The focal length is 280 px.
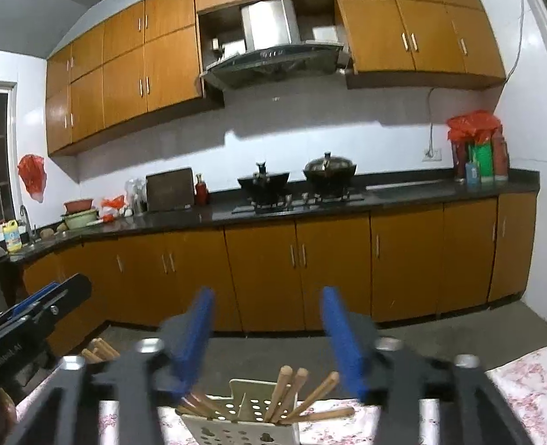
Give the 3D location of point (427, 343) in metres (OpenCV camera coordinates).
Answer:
(0.849, 0.657, 1.234)

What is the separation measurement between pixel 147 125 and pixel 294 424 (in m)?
2.165

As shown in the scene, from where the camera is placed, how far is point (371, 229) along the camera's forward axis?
1.333 metres

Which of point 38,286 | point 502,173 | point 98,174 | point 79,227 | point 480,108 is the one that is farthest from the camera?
point 98,174

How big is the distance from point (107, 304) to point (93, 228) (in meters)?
0.590

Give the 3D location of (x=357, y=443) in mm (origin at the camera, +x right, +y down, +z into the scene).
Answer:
(123, 320, 291)

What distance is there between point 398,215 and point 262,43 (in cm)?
128.5

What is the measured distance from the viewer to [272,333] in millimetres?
1628

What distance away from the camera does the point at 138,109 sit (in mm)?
1590

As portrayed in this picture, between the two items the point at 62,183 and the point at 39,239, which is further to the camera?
the point at 62,183

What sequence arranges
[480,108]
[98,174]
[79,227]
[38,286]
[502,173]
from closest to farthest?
[38,286]
[502,173]
[480,108]
[79,227]
[98,174]

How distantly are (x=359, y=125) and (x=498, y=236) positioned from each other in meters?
1.170

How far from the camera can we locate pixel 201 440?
25.7 centimetres

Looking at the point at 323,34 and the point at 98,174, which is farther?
the point at 98,174

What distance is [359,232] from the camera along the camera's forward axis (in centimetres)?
134.6

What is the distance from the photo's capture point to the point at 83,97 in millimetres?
1630

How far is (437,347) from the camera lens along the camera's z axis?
117.5 centimetres

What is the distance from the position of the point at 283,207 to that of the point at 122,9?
1.995 m

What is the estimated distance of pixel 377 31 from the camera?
4.157 ft

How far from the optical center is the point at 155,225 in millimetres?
1578

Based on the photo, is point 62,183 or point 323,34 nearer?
point 323,34

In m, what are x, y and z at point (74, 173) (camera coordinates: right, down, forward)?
(-1.950, -0.486, 2.158)

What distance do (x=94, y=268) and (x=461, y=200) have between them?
7.850ft
